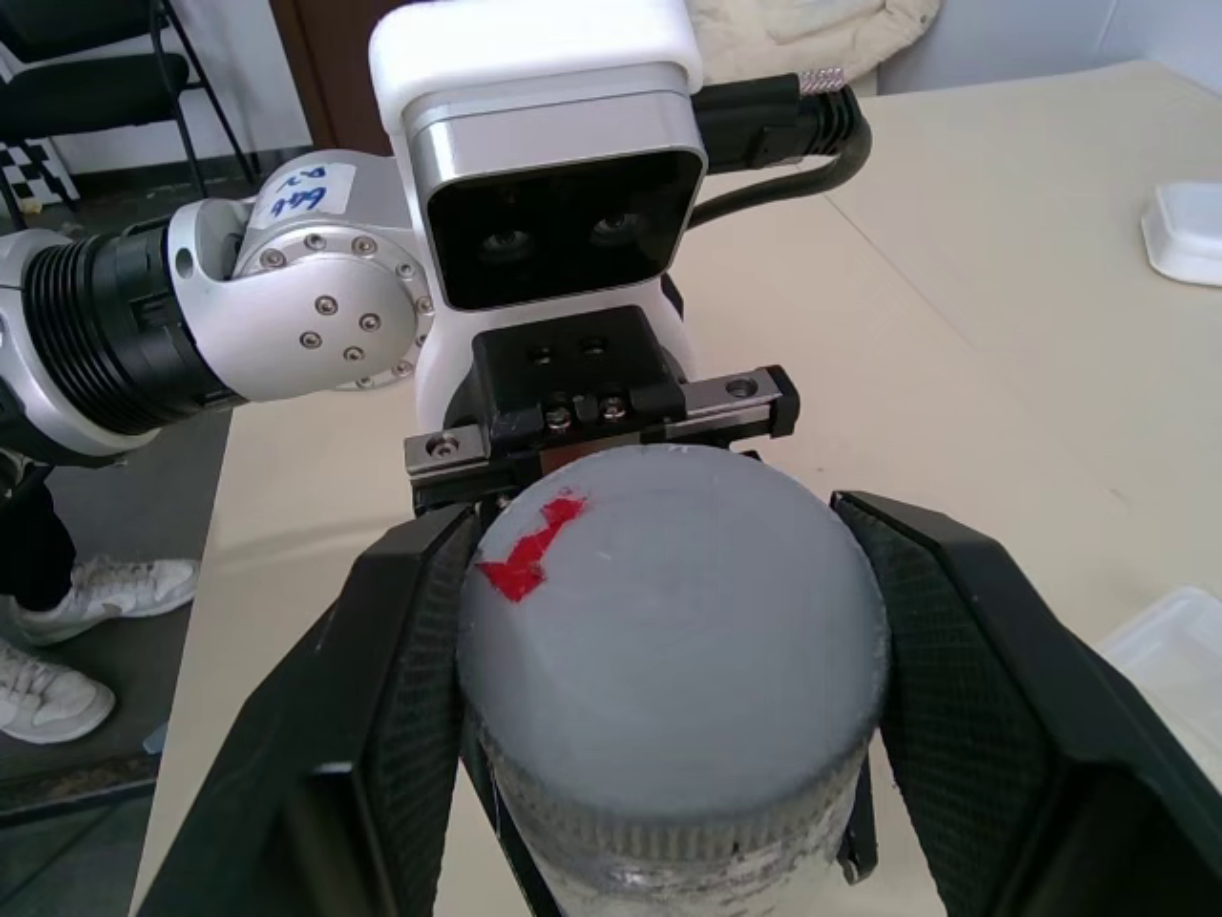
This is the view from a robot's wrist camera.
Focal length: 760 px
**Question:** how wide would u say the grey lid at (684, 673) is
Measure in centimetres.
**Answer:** Somewhere near 4.5 cm.

